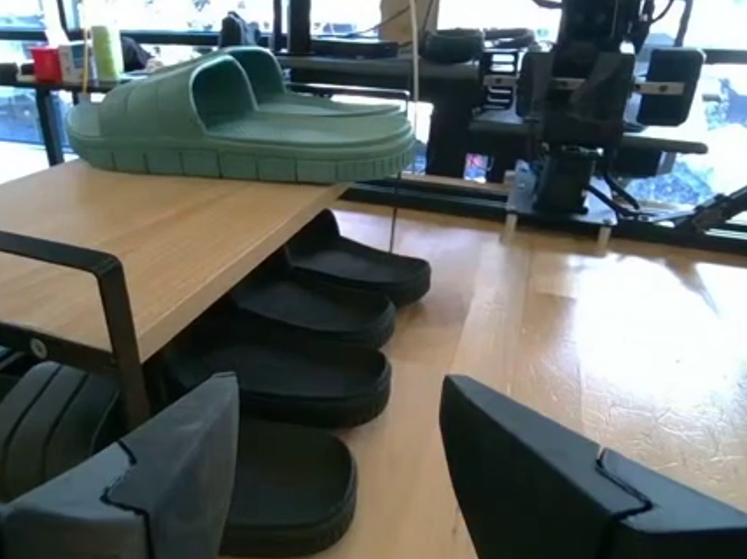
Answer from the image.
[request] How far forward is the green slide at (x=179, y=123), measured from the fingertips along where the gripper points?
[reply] 28.5 cm
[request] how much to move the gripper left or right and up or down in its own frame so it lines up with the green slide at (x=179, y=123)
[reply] 8.4 cm left and 4.1 cm up
